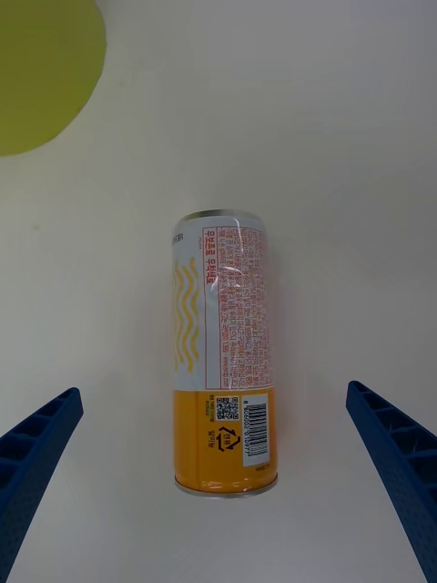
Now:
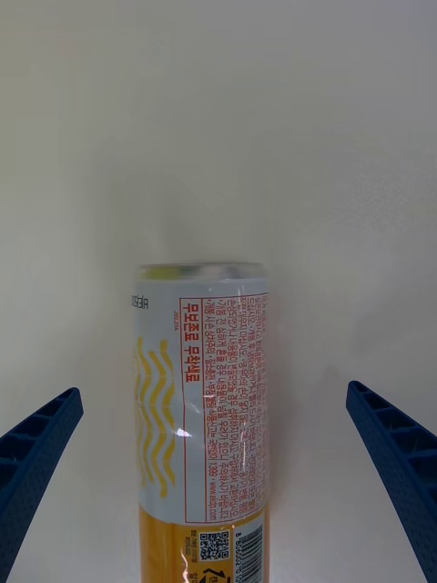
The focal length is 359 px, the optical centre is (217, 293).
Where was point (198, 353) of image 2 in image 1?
[215, 263]
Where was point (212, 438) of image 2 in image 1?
[225, 323]
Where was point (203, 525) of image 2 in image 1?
[218, 390]
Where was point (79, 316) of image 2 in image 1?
[135, 283]
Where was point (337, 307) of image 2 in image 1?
[321, 257]
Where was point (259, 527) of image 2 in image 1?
[263, 404]
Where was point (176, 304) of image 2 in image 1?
[200, 232]
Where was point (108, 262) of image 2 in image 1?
[157, 243]
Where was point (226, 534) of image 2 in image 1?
[236, 399]
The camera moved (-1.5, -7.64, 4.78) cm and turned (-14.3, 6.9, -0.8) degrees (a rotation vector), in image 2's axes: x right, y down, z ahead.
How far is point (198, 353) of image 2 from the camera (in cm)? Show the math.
Same point in image 1: (215, 263)
Lens distortion: small
With the camera's turn undone = (215, 263) rotated by (14.3, -6.9, 0.8) degrees = (171, 168)
Disparity in y = 168 − 353 = -185 px
Pixels from centre = 168 − 293 = -125 px
Depth = (focal length × move down − pixels from centre × move ahead) / disparity = (359 × (-7.64) − (-125) × 4.78) / (-185) = (-2742.76 − (-597.5)) / (-185) = -2145.26 / (-185) = 11.6 cm
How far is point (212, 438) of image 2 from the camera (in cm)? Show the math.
Same point in image 1: (225, 323)
Lens distortion: small
With the camera's turn undone = (225, 323) rotated by (14.3, -6.9, 0.8) degrees = (181, 232)
Disparity in y = 232 − 438 = -206 px
Pixels from centre = 232 − 293 = -61 px
Depth = (focal length × move down − pixels from centre × move ahead) / disparity = (359 × (-7.64) − (-61) × 4.78) / (-206) = (-2742.76 − (-291.58)) / (-206) = -2451.18 / (-206) = 11.9 cm
